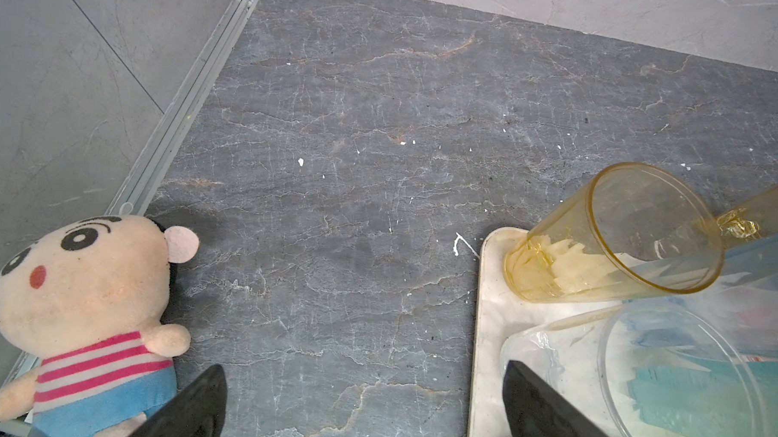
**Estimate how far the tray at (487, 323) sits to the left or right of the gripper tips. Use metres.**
right 0.121 metres

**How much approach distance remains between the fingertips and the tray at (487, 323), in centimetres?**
approx. 15.1 centimetres

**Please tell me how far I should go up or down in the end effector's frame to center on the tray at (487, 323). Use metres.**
down 0.126 metres

